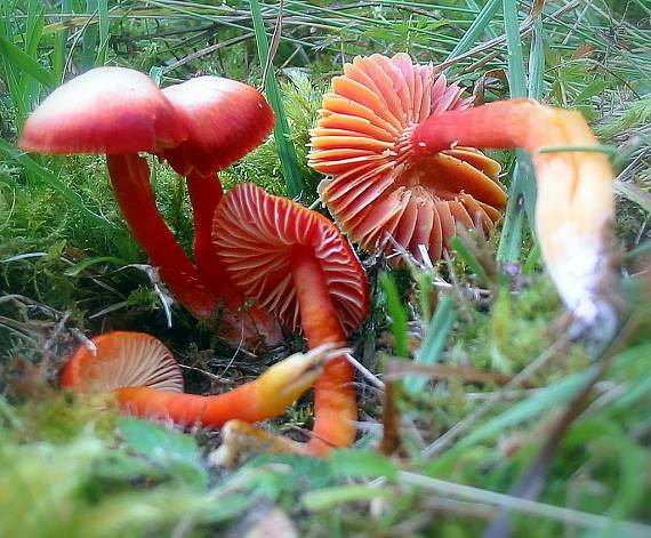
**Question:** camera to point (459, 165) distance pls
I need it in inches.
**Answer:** 8.8 inches

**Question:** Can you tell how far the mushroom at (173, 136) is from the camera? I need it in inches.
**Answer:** 7.5 inches

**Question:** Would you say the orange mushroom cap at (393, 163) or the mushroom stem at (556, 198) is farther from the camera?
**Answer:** the orange mushroom cap

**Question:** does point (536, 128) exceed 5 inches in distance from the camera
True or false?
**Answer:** true

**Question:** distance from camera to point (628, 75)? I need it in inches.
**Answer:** 10.4 inches

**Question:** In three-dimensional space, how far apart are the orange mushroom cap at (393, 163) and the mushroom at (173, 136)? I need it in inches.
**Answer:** 2.1 inches

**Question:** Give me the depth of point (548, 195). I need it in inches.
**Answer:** 7.1 inches

